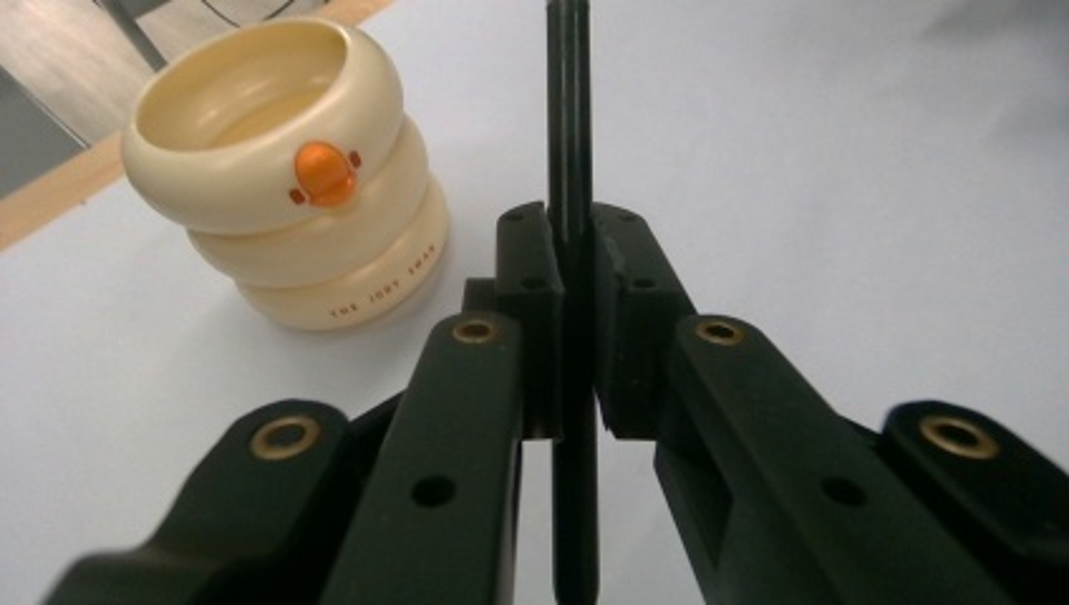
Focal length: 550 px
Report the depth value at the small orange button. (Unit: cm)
About 17.5 cm.

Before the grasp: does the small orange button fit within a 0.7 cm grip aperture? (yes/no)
No.

